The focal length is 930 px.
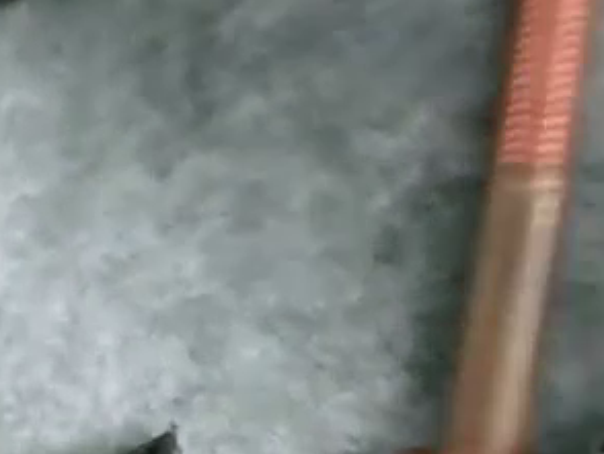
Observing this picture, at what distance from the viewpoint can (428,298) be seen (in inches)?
4.94

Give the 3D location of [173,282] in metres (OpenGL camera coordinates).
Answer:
(-0.018, -0.008, -0.131)

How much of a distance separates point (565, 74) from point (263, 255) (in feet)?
0.15

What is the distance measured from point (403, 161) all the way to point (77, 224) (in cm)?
4.7

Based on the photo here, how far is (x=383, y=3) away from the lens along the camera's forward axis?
0.12 metres

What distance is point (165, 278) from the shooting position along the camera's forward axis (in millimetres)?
131

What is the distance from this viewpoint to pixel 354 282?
5.00 inches

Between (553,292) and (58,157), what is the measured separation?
0.232 feet

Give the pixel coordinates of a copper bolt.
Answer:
(512, 245)

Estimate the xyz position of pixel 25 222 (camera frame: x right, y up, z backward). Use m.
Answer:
(-0.041, 0.001, -0.134)

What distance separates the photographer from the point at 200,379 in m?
0.13

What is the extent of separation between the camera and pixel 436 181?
12.5 centimetres

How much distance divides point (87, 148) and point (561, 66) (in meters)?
0.06

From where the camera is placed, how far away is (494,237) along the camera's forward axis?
117 millimetres

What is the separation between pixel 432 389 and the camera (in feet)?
0.41
